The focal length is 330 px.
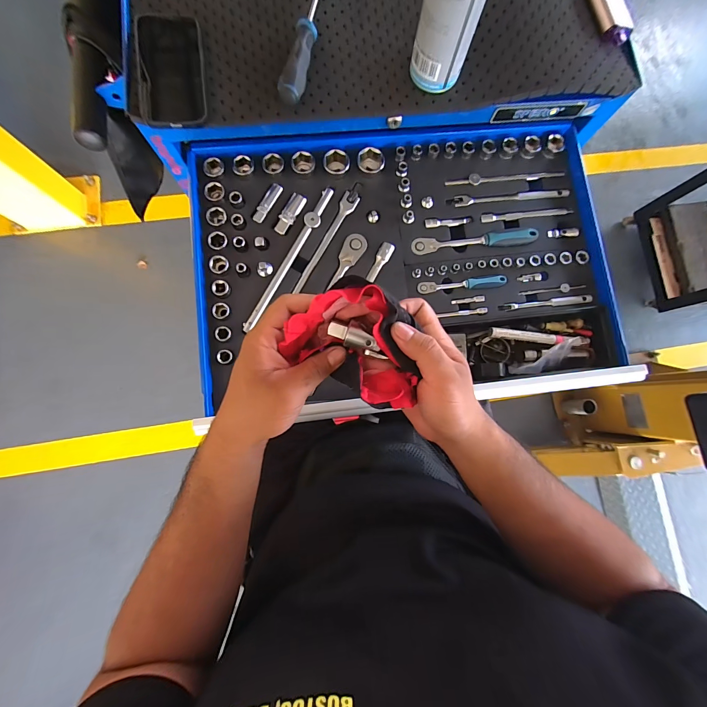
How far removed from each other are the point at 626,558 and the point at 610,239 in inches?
70.14

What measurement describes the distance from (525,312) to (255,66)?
0.51 metres

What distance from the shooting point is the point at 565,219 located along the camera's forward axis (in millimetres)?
513

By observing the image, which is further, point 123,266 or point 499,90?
point 123,266

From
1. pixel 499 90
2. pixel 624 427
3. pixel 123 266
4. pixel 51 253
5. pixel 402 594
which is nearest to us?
pixel 402 594

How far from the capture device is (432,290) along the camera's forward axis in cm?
48.4

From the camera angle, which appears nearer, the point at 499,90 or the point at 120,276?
the point at 499,90

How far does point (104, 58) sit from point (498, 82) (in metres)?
0.57

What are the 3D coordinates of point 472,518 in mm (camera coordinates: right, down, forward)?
(122, 169, 336)

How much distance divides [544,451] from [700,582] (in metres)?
1.07

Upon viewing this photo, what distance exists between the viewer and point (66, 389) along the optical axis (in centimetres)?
151.6

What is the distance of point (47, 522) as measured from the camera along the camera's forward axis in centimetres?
137.2

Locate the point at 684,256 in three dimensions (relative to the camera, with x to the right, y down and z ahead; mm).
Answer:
(1425, -418, 1417)

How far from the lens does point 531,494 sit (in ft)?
0.95

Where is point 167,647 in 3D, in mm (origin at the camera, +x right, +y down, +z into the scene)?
(-150, 237, 265)

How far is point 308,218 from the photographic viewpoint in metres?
0.48

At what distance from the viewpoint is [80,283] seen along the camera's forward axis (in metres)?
1.48

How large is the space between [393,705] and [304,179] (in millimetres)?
565

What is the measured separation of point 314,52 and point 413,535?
0.60 meters

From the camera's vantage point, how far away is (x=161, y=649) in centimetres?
26.3

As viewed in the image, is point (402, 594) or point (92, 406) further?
point (92, 406)

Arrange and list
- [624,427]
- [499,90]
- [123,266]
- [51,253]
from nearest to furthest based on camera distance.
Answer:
1. [499,90]
2. [624,427]
3. [51,253]
4. [123,266]

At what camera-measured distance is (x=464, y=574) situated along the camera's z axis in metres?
0.26
